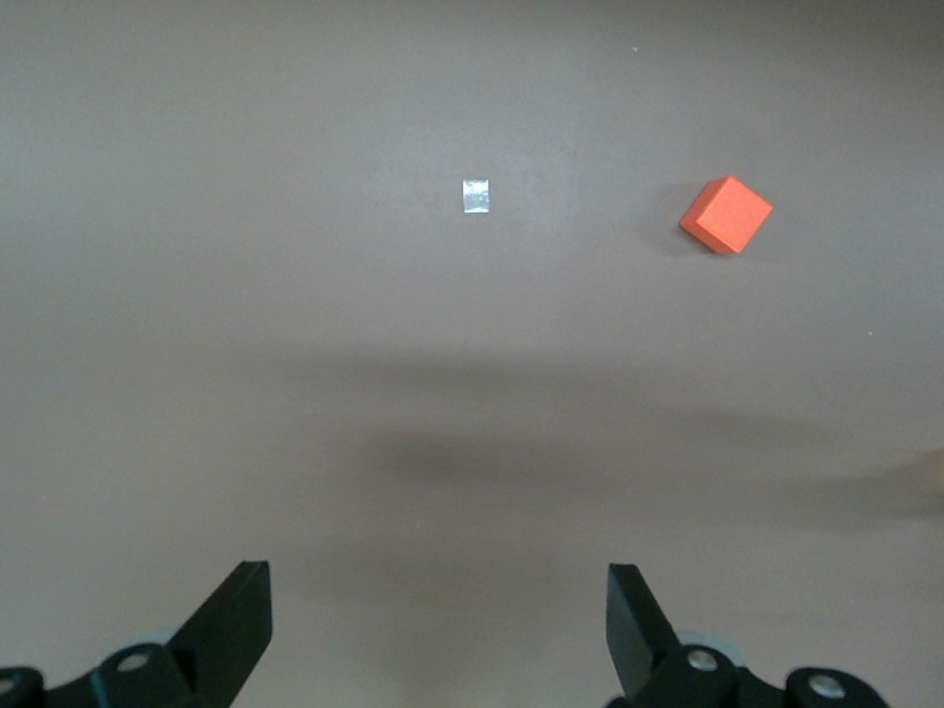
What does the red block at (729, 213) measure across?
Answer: 2.3 in.
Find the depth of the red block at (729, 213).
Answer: 19.6 in.
